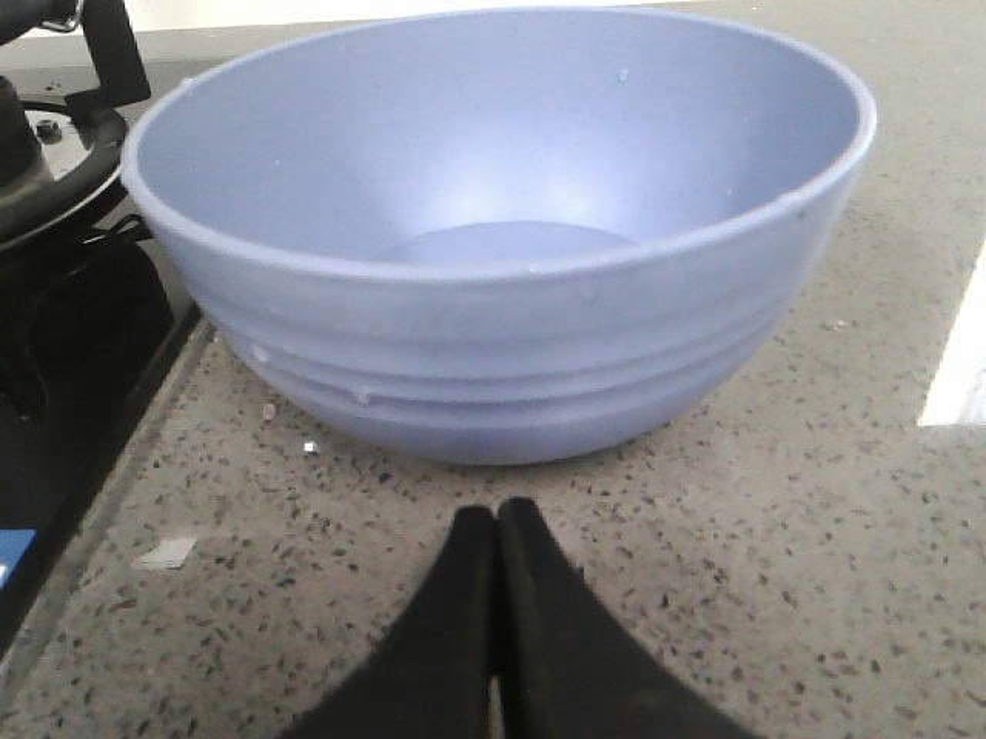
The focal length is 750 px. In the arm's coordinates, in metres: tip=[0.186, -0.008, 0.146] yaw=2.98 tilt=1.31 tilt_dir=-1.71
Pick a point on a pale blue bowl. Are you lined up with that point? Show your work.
Pale blue bowl: pixel (493, 248)
Spot straight below the gripper: (515, 671)
Offset right in the image ≈ -0.001 m
Offset up in the image ≈ 0.132 m
Image right, in the arm's axes = (cos(yaw), sin(yaw)) = (cos(2.98), sin(2.98)) = (-0.987, 0.161)
Image up, in the arm's axes = (-sin(yaw), cos(yaw)) = (-0.161, -0.987)
Move = offset right × image right + offset up × image up = -0.001 × (-0.987, 0.161) + 0.132 × (-0.161, -0.987) = (-0.020, -0.130) m
Goal = tip + move = (0.186, -0.008) + (-0.020, -0.130) = (0.166, -0.138) m
Length of the move = √((-0.020)² + (-0.130)²) = 0.132 m
Lined up (within 0.02 m)? 0.132 ≥ 0.02, so no
